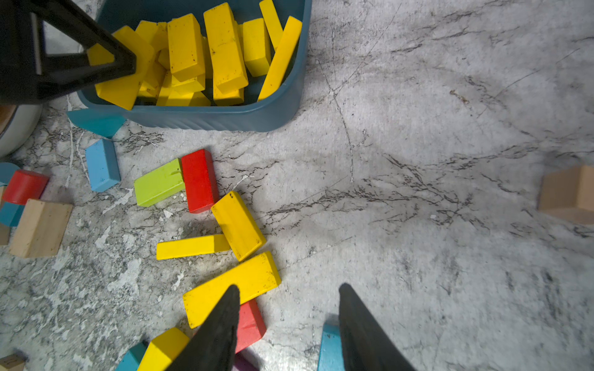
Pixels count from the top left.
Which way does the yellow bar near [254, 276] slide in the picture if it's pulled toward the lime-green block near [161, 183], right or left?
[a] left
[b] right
[a]

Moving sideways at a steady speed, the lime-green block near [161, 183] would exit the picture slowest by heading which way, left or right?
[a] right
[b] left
[a]

